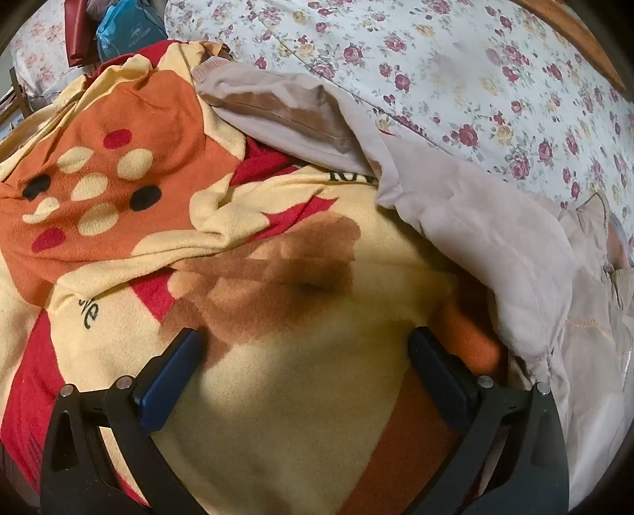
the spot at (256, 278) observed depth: 11.7 cm
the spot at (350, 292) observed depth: 10.4 cm
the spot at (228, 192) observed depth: 18.0 cm
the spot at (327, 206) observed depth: 15.3 cm
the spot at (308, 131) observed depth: 16.7 cm
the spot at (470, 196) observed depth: 10.1 cm
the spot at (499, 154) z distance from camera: 19.0 cm
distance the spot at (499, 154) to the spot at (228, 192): 28.6 cm
